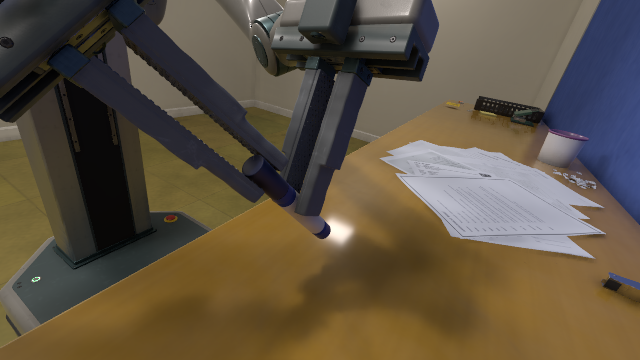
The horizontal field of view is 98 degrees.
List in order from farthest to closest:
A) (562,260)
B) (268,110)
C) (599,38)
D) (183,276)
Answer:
(268,110), (599,38), (562,260), (183,276)

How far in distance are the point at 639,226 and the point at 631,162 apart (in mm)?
208

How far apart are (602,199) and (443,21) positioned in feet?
8.366

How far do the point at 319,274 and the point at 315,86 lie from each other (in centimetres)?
19.0

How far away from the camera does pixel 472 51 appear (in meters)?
2.565

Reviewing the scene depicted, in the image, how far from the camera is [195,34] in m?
2.977

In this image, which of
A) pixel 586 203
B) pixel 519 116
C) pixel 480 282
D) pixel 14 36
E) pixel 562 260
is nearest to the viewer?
pixel 14 36

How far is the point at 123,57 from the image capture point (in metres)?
0.760

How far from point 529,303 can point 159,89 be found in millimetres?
3333

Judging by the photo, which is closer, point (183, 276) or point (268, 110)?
point (183, 276)

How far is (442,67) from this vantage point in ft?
8.945

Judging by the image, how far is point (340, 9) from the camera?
0.634 feet

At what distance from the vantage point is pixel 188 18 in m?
2.856

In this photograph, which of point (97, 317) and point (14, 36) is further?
point (97, 317)

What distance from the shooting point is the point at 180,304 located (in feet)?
0.793

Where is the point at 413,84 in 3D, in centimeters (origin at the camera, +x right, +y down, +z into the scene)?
(97.4, -99.5, 290.8)

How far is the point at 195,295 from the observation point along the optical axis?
0.827 ft

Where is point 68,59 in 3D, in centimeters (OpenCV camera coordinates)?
(-12.4, -5.9, 13.8)

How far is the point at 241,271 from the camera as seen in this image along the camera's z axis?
0.285m

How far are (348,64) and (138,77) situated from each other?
3118 millimetres

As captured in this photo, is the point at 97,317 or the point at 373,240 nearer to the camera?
the point at 97,317

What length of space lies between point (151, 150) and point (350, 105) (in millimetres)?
2459

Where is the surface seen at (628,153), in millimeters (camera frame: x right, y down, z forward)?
(742, -64, 671)
